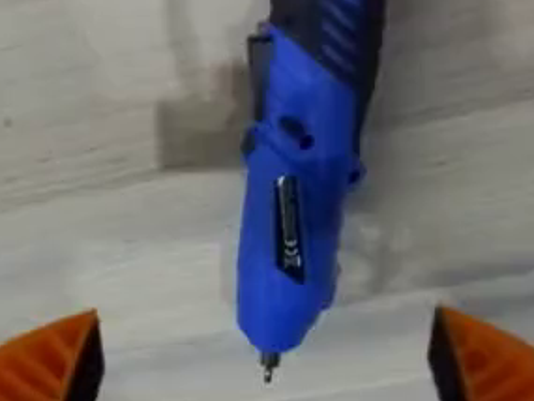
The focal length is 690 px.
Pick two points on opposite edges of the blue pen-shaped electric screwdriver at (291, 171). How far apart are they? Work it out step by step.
True span ≈ 5.0 cm
Opposite edges: (249, 166), (358, 180)
Span in the image = √((358 - 249)² + (180 - 166)²) = 110 px
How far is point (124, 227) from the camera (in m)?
0.355
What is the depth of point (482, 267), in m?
0.352
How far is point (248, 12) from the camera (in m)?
0.301
